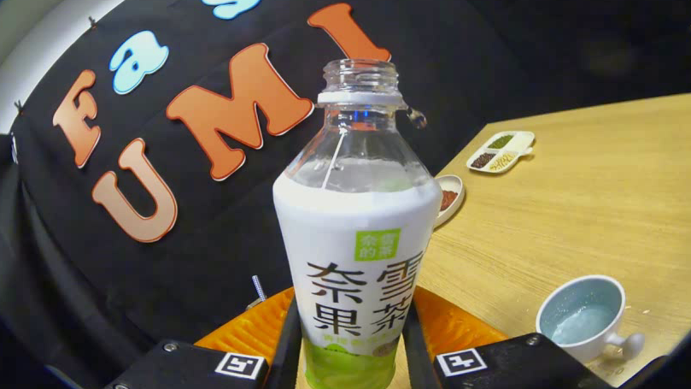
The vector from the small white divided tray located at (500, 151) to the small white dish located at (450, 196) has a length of 17.9 centimetres.
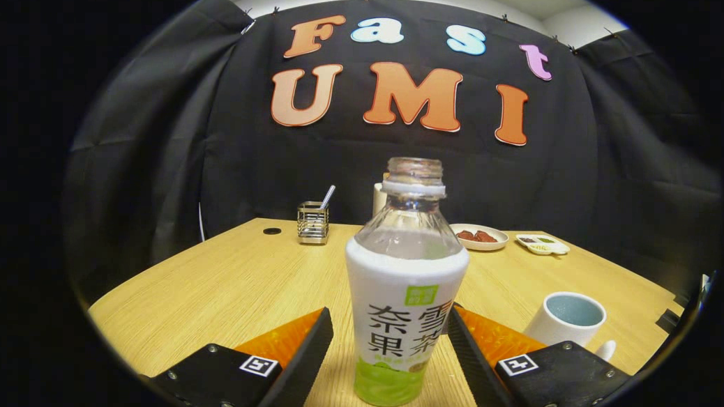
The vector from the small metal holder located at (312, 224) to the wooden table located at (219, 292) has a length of 28.0 centimetres.
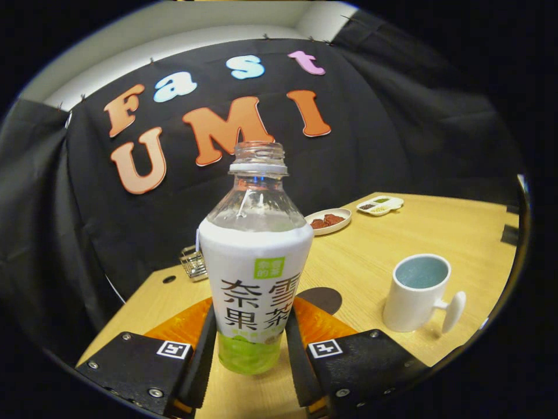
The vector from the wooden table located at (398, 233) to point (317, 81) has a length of 96.0 centimetres.
